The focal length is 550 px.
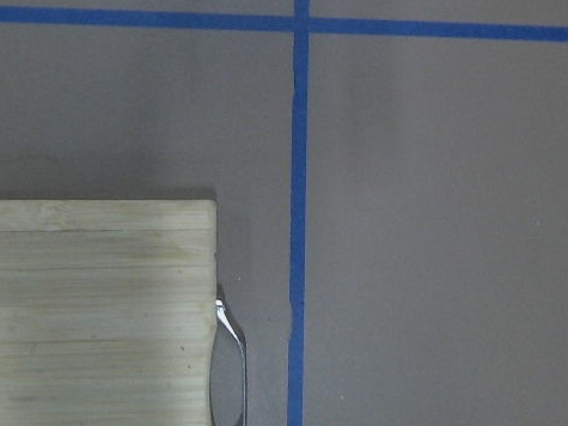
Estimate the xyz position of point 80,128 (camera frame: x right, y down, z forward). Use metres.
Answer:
(-0.130, -0.054, 0.353)

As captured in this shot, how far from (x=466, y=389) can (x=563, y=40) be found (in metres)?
0.247

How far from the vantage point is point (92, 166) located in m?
0.354

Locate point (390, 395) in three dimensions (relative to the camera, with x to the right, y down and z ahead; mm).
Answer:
(71, 122, 372)

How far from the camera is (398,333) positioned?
1.219ft

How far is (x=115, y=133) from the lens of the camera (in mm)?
355

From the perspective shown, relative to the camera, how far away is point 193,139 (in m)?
0.359

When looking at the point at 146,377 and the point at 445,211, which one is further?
the point at 445,211

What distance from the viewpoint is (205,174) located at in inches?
14.16

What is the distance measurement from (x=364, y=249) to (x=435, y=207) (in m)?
0.056

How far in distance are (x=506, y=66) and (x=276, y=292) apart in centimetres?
21.7

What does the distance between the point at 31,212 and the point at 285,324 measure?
0.572ft

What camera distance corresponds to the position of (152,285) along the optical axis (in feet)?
1.122

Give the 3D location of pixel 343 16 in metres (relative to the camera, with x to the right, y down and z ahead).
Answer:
(0.040, -0.131, 0.365)

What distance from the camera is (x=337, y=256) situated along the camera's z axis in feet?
1.206

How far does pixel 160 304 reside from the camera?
34.3cm

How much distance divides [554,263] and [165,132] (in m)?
0.276

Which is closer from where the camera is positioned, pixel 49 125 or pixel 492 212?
pixel 49 125

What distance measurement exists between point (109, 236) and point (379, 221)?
0.174 metres

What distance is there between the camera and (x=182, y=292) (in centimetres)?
34.4
